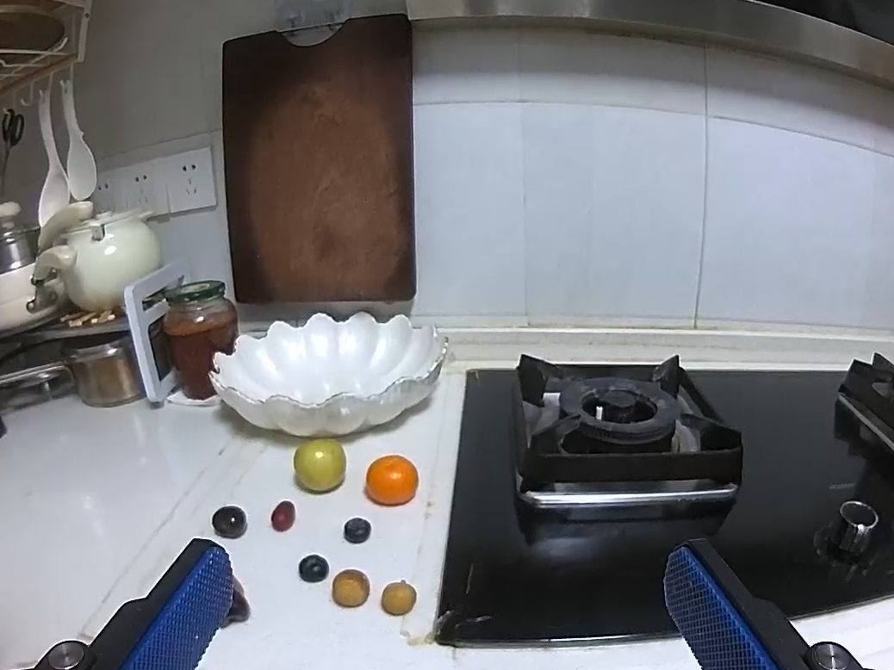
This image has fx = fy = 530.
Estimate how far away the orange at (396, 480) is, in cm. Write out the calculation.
Real span ≈ 4.6 cm
Edges: (365, 480), (419, 480)
Apparent span = 419 − 365 = 54 px
Distance = focal length × real span ÷ apparent span = 530 × 4.6 ÷ 54 = 45.1 cm
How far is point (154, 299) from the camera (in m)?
0.644
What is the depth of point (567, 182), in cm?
65.7
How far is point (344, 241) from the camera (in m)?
0.681
